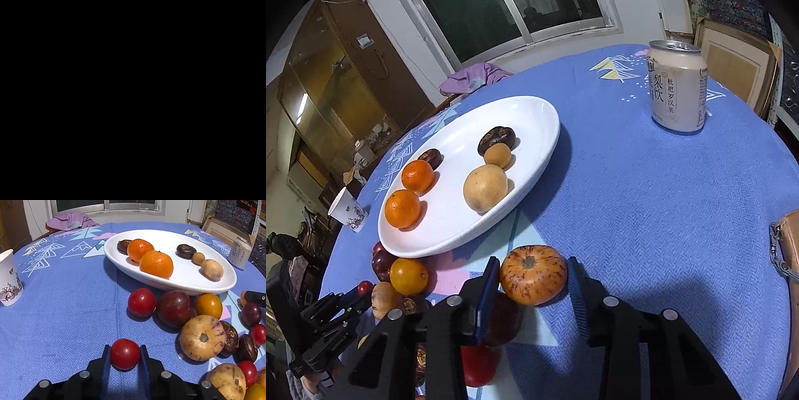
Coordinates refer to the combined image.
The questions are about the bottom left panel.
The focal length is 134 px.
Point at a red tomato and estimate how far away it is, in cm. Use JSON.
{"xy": [124, 354], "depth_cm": 10.6}
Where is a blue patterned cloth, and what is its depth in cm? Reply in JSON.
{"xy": [51, 325], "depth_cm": 14.7}
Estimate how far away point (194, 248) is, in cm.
23.6
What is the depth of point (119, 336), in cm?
13.9
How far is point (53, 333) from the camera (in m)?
0.140
